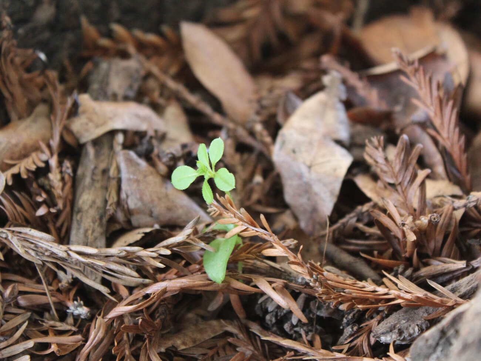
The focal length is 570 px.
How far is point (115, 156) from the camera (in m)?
0.185
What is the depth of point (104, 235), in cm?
17.2
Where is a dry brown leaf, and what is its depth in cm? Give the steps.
Location: (315, 154)
Edges: (305, 231), (329, 73)
Size in the image = √((329 − 305)² + (231 − 73)²) = 160 px
Real size ≈ 5.4 cm
Distance = focal length × real size ÷ size in the image = 570 × 5.4 ÷ 160 = 19.2 cm
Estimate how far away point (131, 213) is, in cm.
17.5
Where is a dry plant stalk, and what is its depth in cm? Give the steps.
Location: (335, 282)
Edges: (210, 209), (447, 311)
Size in the image = √((447 − 210)² + (311 − 209)²) = 258 px
Real size ≈ 6.8 cm
Distance = focal length × real size ÷ size in the image = 570 × 6.8 ÷ 258 = 15.0 cm
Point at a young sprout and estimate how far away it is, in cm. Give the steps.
Location: (225, 185)
Edges: (202, 143), (222, 280)
Size in the image = √((222 − 202)² + (280 − 143)²) = 138 px
Real size ≈ 3.8 cm
Distance = focal length × real size ÷ size in the image = 570 × 3.8 ÷ 138 = 15.7 cm
